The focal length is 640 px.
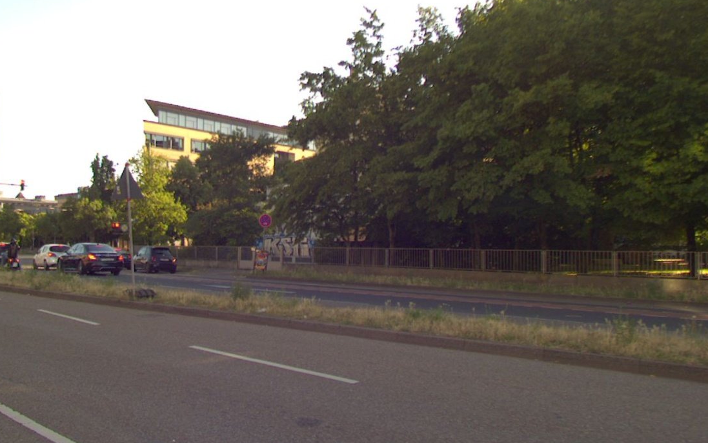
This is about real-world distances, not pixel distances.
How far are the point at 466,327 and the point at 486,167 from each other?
1436 centimetres

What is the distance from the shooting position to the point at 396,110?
97.6 feet

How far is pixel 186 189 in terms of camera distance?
59557mm

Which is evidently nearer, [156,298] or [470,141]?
[156,298]

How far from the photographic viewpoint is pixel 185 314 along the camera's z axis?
39.1ft

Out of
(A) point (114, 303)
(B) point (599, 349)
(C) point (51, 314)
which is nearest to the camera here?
(B) point (599, 349)

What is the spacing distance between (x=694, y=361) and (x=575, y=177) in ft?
55.2

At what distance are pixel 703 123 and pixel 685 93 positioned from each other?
1.02 metres

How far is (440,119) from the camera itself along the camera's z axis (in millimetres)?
24923

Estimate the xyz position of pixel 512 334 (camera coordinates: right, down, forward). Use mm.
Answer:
(2013, 1434, 8864)

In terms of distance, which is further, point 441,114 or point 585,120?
point 441,114

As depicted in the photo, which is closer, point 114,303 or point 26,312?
point 26,312

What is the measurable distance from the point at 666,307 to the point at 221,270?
83.8 feet

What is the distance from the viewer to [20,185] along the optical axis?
4681cm

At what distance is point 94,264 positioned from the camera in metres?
27.8

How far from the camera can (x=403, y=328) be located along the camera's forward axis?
31.3ft

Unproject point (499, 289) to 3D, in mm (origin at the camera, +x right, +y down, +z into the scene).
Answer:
(4663, 2194, 22345)

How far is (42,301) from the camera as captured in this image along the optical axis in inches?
569

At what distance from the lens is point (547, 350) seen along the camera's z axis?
8.13m

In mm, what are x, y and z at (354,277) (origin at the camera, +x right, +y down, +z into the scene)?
(-83, 2309, 27667)

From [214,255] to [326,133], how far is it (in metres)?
14.4

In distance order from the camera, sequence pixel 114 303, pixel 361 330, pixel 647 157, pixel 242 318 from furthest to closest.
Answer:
pixel 647 157, pixel 114 303, pixel 242 318, pixel 361 330

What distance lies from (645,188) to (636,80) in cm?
381
